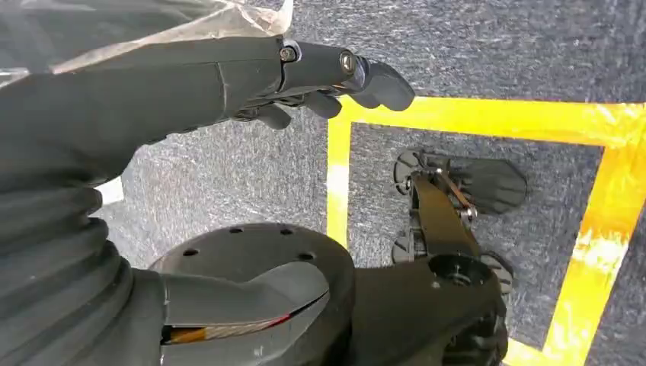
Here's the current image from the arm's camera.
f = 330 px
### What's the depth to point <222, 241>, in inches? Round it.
8 in

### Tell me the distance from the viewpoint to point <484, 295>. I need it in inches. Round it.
9 in

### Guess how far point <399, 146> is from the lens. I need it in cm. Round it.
70 cm

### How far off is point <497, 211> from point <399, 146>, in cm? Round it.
23 cm

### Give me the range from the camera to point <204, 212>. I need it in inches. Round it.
49 in

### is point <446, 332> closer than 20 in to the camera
yep

